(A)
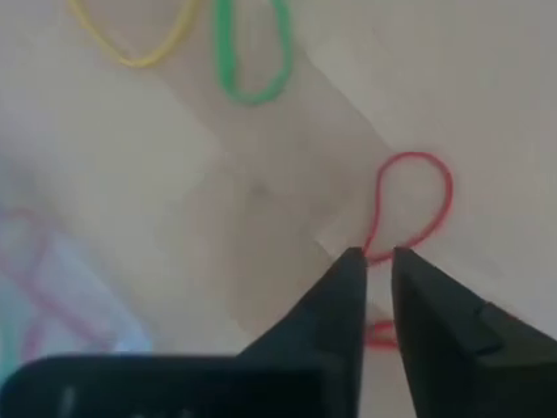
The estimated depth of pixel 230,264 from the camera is 7 in.
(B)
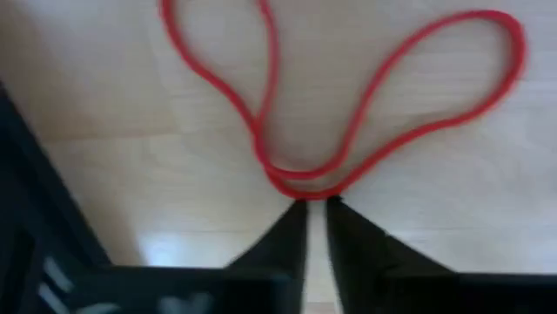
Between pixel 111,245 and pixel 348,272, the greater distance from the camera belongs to pixel 111,245.
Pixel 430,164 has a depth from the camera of 3 in.
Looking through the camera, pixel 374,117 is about 3 in away.
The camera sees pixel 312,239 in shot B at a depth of 4 in.
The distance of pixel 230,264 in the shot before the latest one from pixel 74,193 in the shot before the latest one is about 3 in.
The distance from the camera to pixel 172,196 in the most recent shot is 4 in.
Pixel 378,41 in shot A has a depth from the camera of 6 in.
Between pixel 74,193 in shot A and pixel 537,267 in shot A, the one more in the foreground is pixel 537,267 in shot A.
